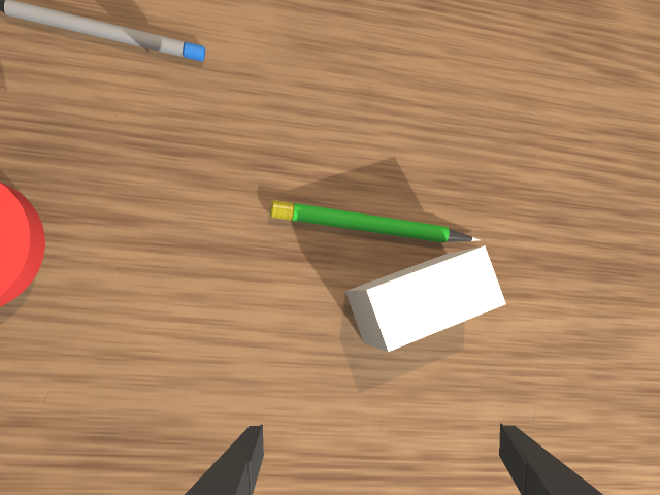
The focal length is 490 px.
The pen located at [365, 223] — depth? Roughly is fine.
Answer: 27 centimeters
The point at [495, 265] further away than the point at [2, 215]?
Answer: yes
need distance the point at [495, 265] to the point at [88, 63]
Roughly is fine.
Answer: 26 centimeters
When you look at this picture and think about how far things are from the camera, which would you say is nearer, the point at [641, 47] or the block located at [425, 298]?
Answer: the block located at [425, 298]
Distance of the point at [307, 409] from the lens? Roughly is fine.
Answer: 27 centimeters
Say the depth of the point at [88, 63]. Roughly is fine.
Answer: 26 centimeters
